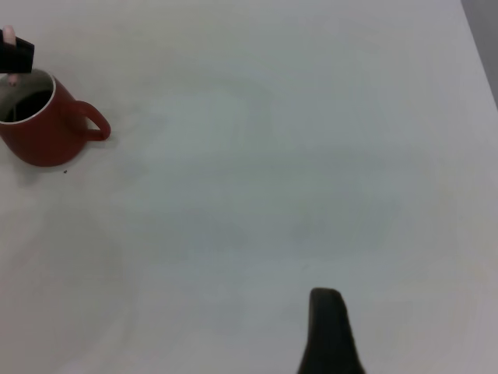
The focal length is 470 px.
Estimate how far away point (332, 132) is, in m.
0.592
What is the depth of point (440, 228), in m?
0.520
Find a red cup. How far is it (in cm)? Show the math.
Location: (43, 136)
Edge pixels: (18, 156), (67, 90)
Span in pixels = sqrt((67 - 18)^2 + (156 - 90)^2) = 82 px
True span ≈ 10.0 cm
Distance = focal length * true span / span in pixels = 470 * 10.0 / 82 = 57.3 cm
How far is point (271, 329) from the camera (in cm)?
47.4
